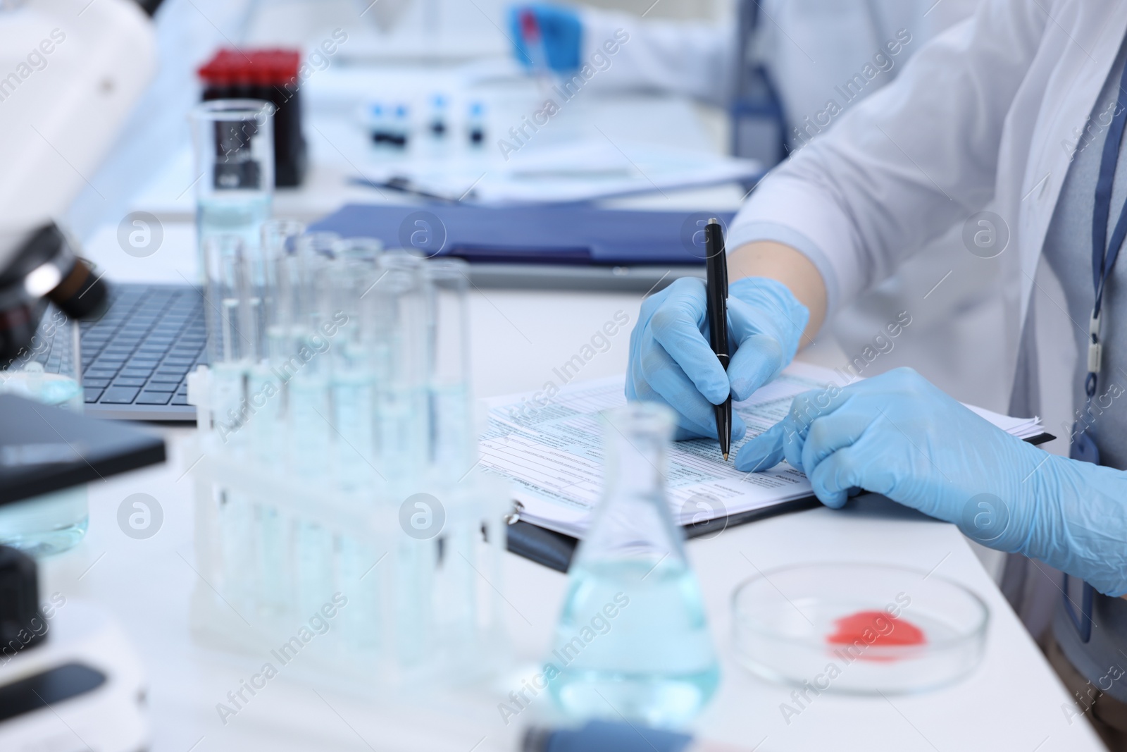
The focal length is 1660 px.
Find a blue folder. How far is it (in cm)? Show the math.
Position in the image: (534, 233)
Endpoints: (315, 227), (730, 220)
Size in the image = sqrt((730 - 315)^2 + (227 - 220)^2) = 415 px
True size: about 31.5 cm
Distance from the camera = focal length * true size / size in the image = 1660 * 31.5 / 415 = 126.0 cm
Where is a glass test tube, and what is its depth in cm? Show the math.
Position in the image: (275, 408)
Endpoints: (272, 614), (279, 219)
Size in the image = sqrt((279 - 272)^2 + (614 - 219)^2) = 395 px
True size: about 15.5 cm
Distance from the camera = focal length * true size / size in the image = 1660 * 15.5 / 395 = 65.1 cm
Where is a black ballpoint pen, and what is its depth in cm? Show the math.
Position in the image: (718, 318)
Endpoints: (713, 219), (725, 460)
Size in the image = sqrt((725 - 713)^2 + (460 - 219)^2) = 241 px
True size: about 12.4 cm
Distance from the camera = focal length * true size / size in the image = 1660 * 12.4 / 241 = 85.4 cm
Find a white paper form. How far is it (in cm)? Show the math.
Position in the image: (696, 467)
Endpoints: (484, 458), (1040, 430)
Size in the image = sqrt((1040 - 484)^2 + (458 - 430)^2) = 557 px
True size: about 27.2 cm
Distance from the camera = focal length * true size / size in the image = 1660 * 27.2 / 557 = 81.1 cm
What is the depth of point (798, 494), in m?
0.780
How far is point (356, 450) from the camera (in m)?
0.626
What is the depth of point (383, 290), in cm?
61.7
